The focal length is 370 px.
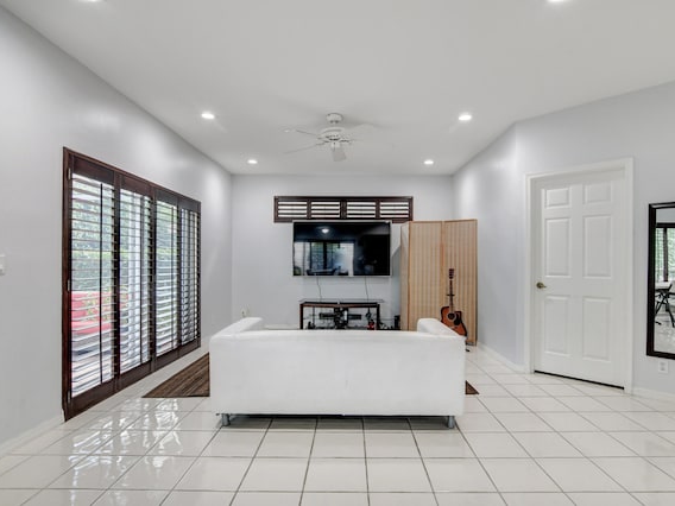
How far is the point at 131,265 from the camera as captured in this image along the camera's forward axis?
3676 mm

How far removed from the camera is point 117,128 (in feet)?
11.5

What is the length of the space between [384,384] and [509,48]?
102 inches

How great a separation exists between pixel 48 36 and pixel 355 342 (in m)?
3.06

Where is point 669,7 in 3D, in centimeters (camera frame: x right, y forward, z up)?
(207, 222, 153)

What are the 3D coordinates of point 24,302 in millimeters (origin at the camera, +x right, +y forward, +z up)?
(-2074, 2572, -328)

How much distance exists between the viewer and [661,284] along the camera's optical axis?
318 centimetres

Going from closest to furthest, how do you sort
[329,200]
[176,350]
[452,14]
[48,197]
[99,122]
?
1. [452,14]
2. [48,197]
3. [99,122]
4. [176,350]
5. [329,200]

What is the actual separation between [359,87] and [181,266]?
3.03 metres

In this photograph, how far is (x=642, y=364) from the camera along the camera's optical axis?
3.31 metres

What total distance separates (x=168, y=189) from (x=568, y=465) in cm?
453

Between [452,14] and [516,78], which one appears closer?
[452,14]

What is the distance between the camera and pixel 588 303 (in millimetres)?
3673

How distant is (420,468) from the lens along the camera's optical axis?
7.25 ft

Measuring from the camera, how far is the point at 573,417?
114 inches

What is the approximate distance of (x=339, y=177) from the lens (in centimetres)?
666

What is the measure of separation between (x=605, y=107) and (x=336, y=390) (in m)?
3.64

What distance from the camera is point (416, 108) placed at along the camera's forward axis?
3.77 m

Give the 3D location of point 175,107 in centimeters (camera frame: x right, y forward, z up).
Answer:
(-164, 386, 148)

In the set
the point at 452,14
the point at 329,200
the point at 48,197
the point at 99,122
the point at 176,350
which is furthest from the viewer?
the point at 329,200

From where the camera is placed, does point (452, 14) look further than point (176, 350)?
No

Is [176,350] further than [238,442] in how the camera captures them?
Yes

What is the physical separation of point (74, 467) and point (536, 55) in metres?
4.16
